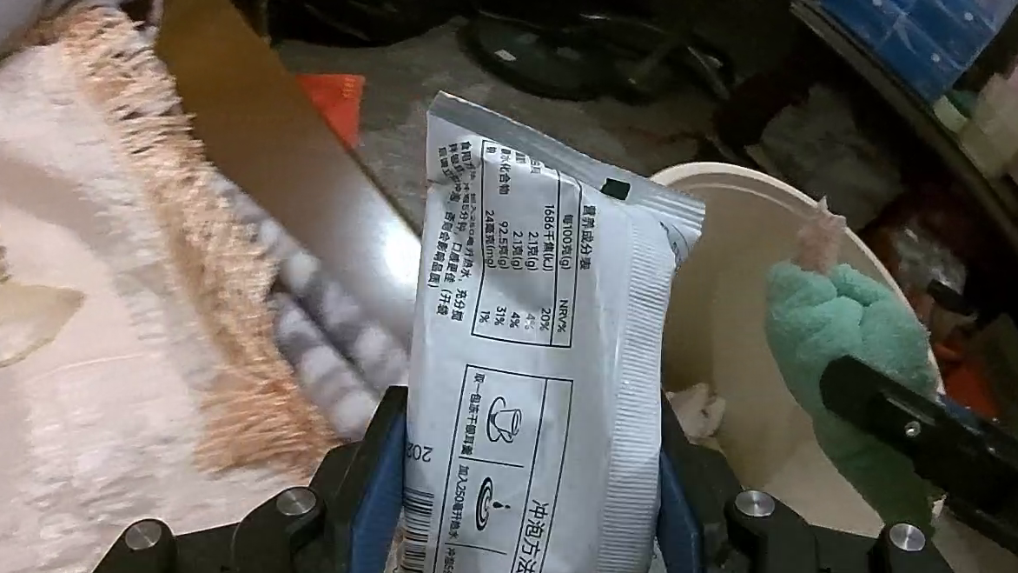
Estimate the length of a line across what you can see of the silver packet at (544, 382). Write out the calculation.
Actual size ≈ 4.9 cm
Edge pixels: (409, 370), (660, 393)
Size in the image = √((660 - 409)² + (393 - 370)²) = 252 px
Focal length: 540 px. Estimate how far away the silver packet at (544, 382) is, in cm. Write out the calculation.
Depth = focal length · actual size / size in the image = 540 · 4.9 / 252 = 10.5 cm
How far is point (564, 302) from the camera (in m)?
0.102
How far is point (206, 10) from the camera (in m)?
0.291
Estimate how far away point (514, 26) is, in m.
1.158
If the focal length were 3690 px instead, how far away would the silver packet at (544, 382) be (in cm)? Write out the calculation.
Depth = focal length · actual size / size in the image = 3690 · 4.9 / 252 = 71.8 cm
